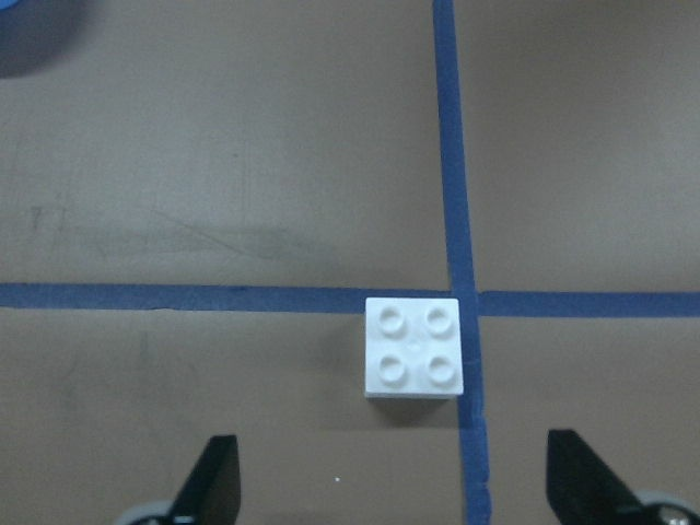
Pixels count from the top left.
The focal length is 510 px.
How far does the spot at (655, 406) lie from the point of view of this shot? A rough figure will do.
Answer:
About 0.18 m
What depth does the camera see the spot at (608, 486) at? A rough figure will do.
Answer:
About 0.11 m
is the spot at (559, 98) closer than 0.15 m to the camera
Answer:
Nope
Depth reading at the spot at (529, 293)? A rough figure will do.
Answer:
About 0.20 m
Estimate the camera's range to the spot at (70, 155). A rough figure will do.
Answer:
About 0.21 m
